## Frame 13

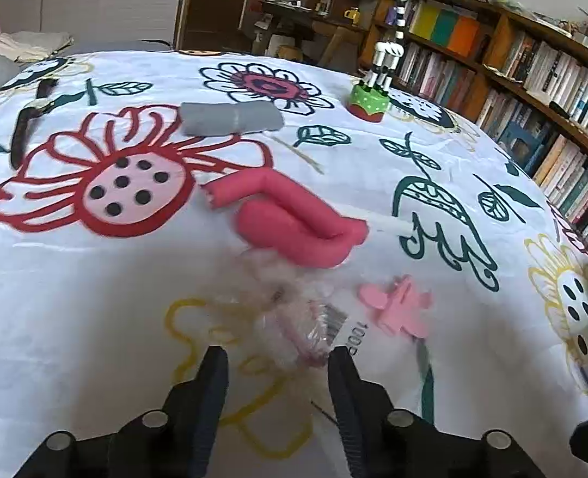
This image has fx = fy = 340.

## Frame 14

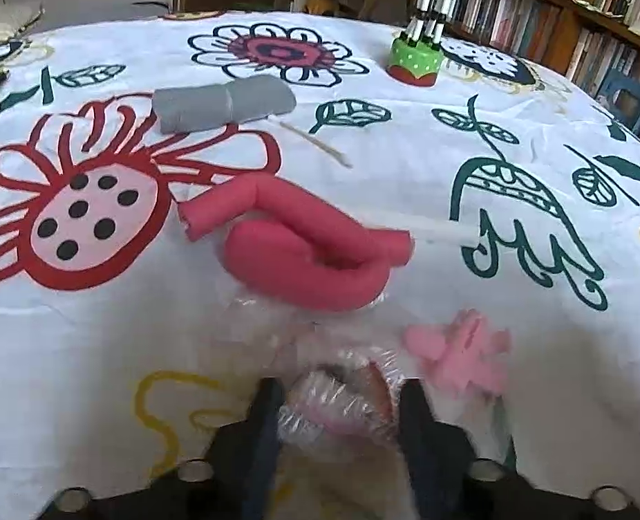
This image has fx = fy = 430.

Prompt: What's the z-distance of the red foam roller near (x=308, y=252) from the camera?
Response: I'd say 15.5 cm.

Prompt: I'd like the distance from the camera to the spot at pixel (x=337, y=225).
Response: Roughly 15.6 cm.

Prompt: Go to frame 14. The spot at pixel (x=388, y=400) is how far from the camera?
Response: Somewhere near 12.9 cm.

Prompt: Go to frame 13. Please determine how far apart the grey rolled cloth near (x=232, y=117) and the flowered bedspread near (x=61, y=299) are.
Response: It comes to 17.9 cm.

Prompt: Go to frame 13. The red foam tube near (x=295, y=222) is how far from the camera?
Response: The camera is 17.2 cm from the red foam tube near (x=295, y=222).

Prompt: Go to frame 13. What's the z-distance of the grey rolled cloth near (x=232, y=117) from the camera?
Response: Close to 24.3 cm.

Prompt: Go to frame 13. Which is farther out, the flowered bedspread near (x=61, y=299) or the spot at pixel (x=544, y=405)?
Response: It's the spot at pixel (x=544, y=405).

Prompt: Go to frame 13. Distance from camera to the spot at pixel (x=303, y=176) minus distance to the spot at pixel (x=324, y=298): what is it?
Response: 7.2 cm farther.

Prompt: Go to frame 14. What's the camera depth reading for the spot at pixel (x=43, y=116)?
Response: Around 22.6 cm.

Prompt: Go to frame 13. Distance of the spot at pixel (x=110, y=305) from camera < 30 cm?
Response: Yes

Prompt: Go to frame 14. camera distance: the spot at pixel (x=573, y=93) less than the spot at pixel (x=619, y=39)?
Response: Yes

